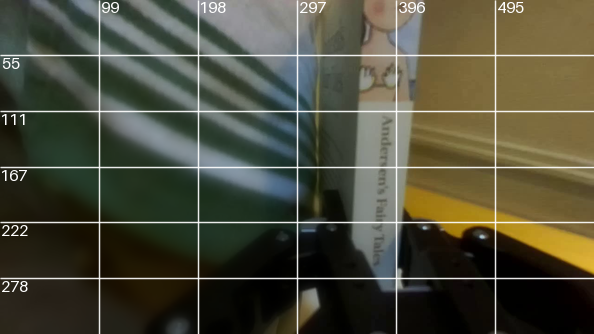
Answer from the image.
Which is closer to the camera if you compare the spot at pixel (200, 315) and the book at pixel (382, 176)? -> the spot at pixel (200, 315)
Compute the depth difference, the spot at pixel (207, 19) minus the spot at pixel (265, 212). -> -3.8cm
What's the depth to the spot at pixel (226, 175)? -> 16.3cm
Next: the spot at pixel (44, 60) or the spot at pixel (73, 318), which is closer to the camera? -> the spot at pixel (44, 60)
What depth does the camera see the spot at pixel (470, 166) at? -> 132.5cm
